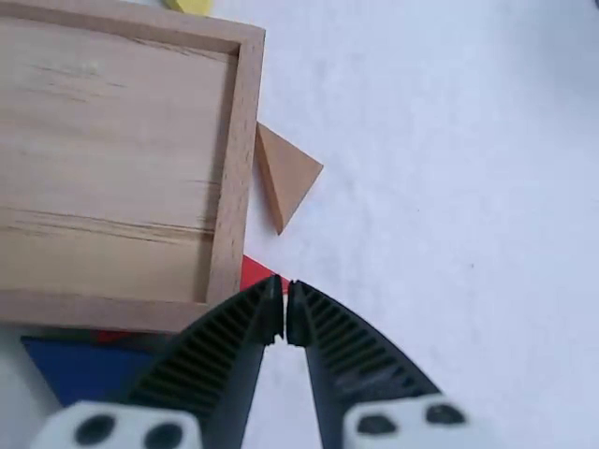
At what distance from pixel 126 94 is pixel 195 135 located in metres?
0.03

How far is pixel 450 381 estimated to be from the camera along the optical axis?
0.16 m

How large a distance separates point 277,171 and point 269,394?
0.08 metres

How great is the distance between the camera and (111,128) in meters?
0.15

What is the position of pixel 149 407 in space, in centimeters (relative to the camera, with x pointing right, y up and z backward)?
(-2.9, -3.3, -7.6)

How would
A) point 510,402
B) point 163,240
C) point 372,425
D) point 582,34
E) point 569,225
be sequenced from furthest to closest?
1. point 582,34
2. point 569,225
3. point 510,402
4. point 163,240
5. point 372,425

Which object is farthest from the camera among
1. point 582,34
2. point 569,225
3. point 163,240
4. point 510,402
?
point 582,34

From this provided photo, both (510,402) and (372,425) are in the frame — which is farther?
(510,402)

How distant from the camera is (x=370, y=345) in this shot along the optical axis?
0.10m

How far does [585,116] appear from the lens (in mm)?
215

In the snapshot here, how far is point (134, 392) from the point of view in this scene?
3.16 inches

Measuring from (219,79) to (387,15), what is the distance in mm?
92

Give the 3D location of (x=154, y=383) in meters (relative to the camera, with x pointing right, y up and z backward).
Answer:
(-0.030, -0.031, -0.083)

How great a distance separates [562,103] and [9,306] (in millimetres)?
247

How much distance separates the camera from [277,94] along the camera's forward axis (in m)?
0.17

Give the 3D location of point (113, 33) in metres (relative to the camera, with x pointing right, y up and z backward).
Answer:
(-0.074, 0.073, -0.161)

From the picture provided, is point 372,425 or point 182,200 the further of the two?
point 182,200

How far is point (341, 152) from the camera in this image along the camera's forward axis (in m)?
0.17

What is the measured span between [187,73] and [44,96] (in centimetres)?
5.0

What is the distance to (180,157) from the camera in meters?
0.15

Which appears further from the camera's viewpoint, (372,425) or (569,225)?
(569,225)

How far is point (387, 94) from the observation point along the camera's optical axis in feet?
0.62

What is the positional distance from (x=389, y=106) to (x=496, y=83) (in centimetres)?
6.1
